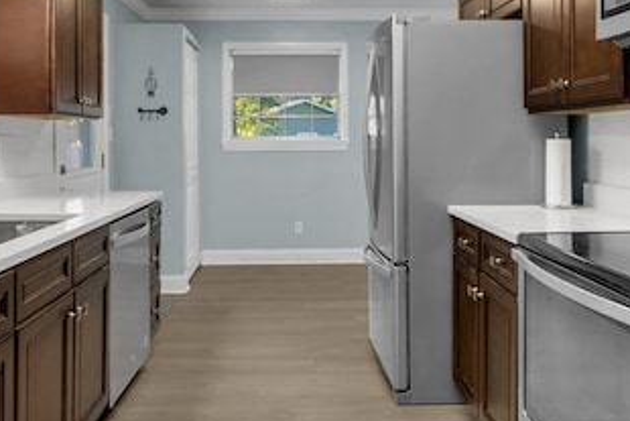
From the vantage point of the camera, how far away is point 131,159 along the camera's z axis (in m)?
5.34

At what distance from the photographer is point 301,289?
17.6ft

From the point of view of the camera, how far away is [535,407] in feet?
6.53

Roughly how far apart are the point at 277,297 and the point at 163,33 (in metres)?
2.31

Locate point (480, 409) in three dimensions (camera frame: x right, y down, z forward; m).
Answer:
(0.64, 0.77, 2.66)

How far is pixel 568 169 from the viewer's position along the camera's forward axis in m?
2.78

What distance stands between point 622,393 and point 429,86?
5.61ft

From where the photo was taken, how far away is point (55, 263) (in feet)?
6.99

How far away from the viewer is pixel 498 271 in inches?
93.8

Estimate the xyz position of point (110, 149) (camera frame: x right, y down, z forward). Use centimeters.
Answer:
(-163, -49, 519)

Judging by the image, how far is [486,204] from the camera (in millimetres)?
2951

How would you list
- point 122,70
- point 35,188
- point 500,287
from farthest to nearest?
point 122,70
point 35,188
point 500,287

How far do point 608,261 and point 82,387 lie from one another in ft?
6.14

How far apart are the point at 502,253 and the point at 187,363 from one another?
78.1 inches

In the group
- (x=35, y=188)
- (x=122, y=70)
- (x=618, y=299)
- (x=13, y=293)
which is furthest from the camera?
(x=122, y=70)

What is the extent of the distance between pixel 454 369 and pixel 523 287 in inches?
42.9

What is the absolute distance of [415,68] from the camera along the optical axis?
2881 millimetres

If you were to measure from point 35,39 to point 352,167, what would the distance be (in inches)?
157

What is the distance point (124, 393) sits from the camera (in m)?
3.17

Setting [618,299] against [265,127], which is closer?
[618,299]

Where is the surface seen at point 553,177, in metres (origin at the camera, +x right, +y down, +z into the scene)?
(1.00, -0.14, 2.79)

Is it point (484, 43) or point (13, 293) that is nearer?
point (13, 293)
